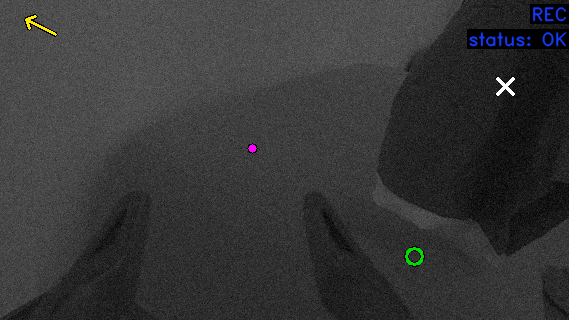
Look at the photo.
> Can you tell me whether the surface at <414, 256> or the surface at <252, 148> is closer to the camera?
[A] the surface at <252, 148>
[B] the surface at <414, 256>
B
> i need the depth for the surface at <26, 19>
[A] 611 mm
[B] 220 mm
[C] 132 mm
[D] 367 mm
D
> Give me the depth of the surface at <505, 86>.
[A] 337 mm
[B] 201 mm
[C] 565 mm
A
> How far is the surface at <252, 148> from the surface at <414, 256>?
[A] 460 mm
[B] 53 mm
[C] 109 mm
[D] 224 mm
D
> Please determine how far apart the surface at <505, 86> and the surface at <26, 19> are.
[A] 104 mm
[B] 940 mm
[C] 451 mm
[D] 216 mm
C
